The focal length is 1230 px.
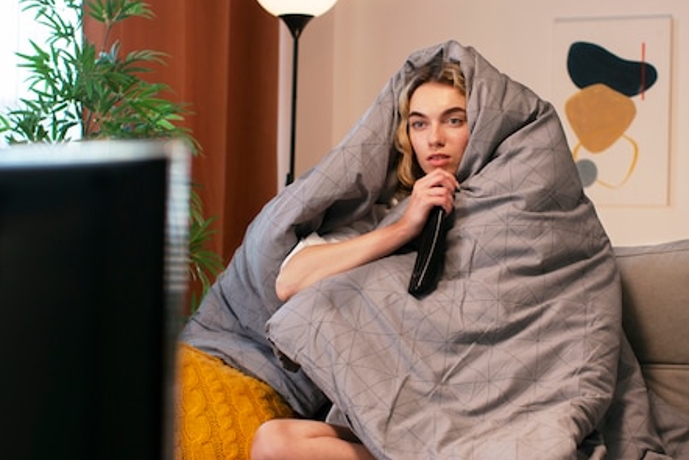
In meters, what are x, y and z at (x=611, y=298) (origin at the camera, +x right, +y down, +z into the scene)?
(0.50, 0.13, 2.27)

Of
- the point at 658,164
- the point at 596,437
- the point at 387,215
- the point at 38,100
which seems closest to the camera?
the point at 596,437

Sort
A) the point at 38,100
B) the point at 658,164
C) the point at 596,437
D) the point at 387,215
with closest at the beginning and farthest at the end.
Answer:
the point at 596,437 < the point at 387,215 < the point at 38,100 < the point at 658,164

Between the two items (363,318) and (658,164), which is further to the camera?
(658,164)

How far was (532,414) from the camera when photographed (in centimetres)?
209

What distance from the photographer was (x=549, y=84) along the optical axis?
472cm

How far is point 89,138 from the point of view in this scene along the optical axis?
3.16 m

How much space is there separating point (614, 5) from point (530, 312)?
2729mm

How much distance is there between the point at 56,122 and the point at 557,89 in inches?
87.3

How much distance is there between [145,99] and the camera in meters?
3.17

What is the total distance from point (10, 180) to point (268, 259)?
2.00m

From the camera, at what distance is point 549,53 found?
186 inches

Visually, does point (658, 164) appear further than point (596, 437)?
Yes

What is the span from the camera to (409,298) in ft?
7.52

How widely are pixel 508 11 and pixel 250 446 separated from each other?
9.86 feet

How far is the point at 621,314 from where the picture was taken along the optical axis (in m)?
2.30

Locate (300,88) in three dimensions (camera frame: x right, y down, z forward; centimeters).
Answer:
(-18, -56, 493)

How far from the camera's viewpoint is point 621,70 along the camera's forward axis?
4637 millimetres

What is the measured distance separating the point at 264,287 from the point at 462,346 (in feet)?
1.50

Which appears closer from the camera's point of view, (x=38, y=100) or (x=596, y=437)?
(x=596, y=437)

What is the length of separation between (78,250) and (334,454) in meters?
1.69

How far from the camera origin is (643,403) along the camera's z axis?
2.24 meters

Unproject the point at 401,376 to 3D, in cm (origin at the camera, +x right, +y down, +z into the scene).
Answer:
(10, 26, 217)
